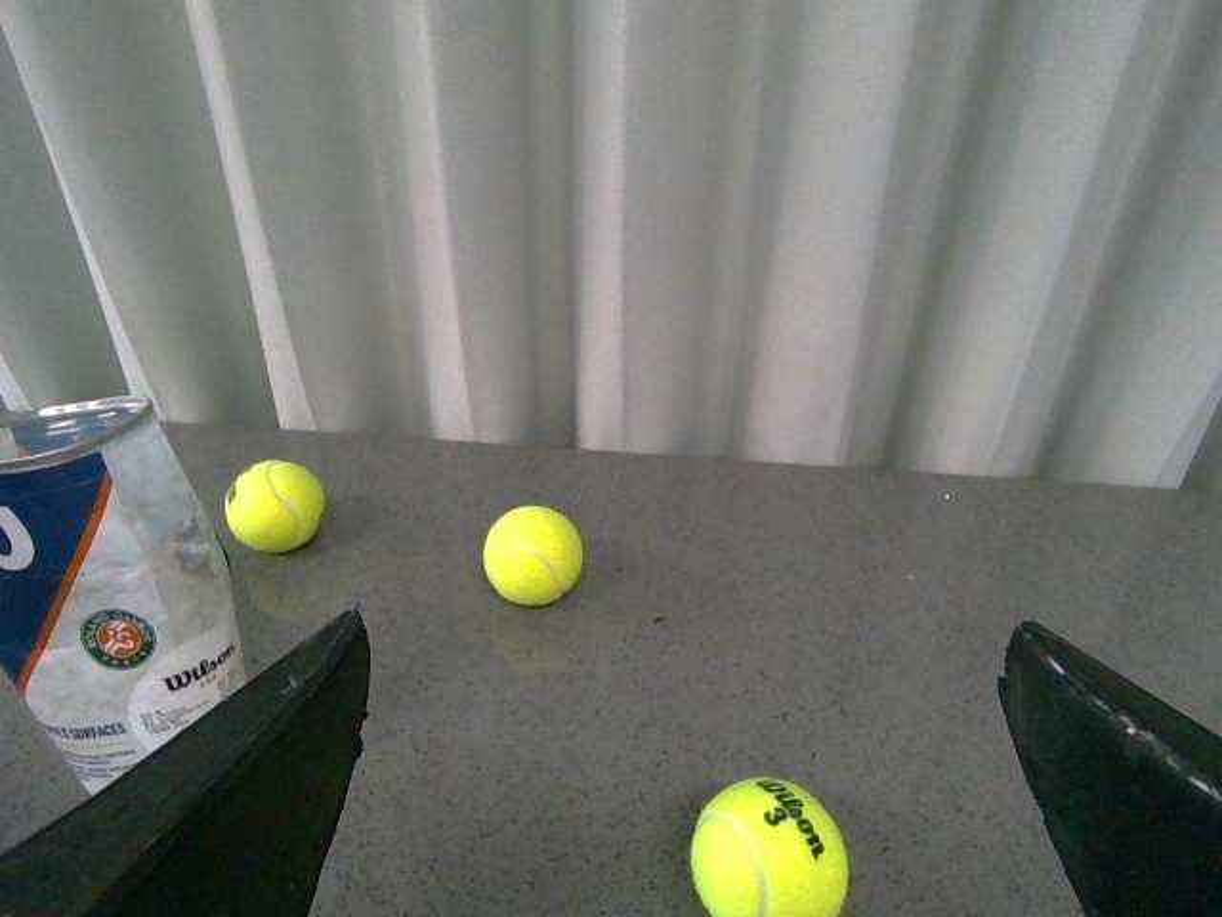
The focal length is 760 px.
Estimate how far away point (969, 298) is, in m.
0.638
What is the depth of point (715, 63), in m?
0.561
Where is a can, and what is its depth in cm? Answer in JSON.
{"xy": [109, 585], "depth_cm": 28.8}
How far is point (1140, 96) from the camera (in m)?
0.546
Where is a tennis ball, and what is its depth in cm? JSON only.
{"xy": [770, 849], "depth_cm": 30.0}
